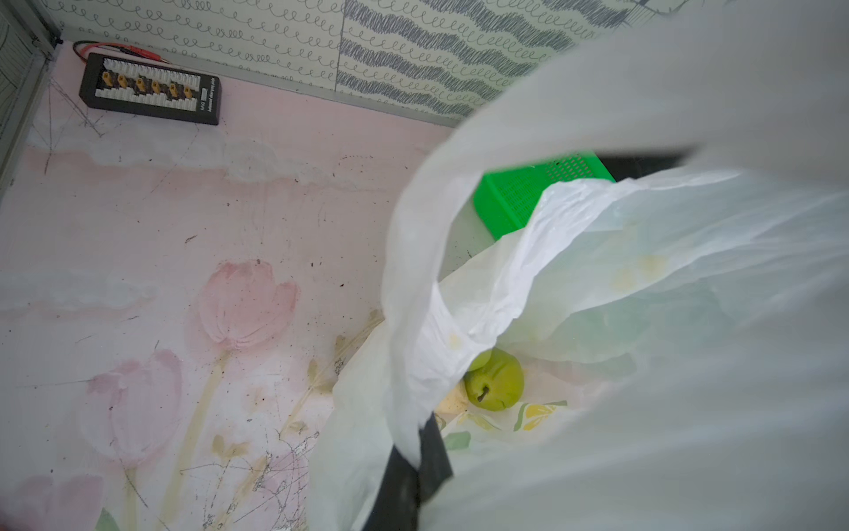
### Depth of the black connector board at (125, 85) from the viewer?
Maybe 39 cm.

### For the black connector board at (125, 85), is its width over 14 cm? Return a boolean.
false

